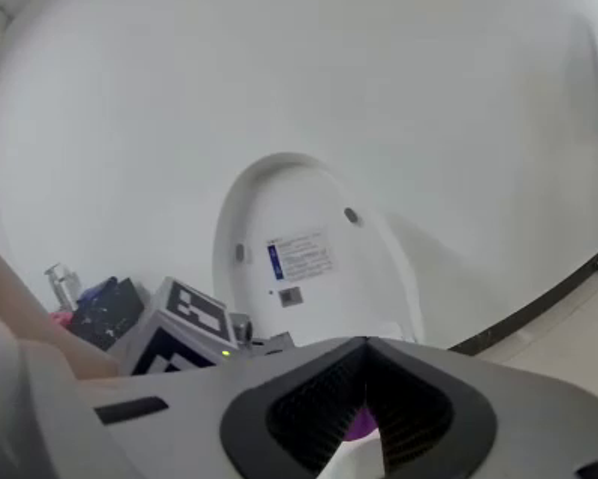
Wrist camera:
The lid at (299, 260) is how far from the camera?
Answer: 54.2 cm
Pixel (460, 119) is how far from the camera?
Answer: 54.6 cm
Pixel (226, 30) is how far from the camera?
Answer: 52.4 cm
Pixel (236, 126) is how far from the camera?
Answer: 58.5 cm
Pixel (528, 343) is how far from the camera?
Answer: 67.5 cm
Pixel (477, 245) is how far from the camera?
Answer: 65.8 cm
